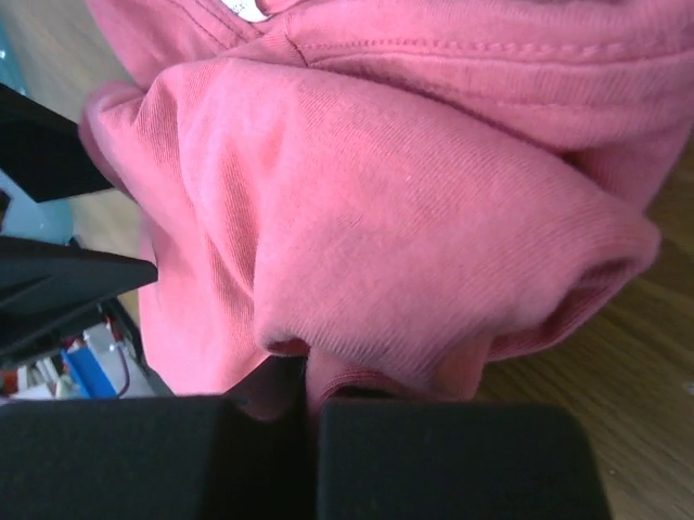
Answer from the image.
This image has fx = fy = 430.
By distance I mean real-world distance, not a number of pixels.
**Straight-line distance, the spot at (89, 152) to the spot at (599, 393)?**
About 21.4 cm

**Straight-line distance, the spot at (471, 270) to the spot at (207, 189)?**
About 8.2 cm

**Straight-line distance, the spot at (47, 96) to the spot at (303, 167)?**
About 39.6 cm

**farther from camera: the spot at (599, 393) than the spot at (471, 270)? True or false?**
True

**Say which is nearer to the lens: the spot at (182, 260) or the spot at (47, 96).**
The spot at (182, 260)

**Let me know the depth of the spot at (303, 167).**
About 9.3 cm

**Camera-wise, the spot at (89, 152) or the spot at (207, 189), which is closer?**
The spot at (207, 189)

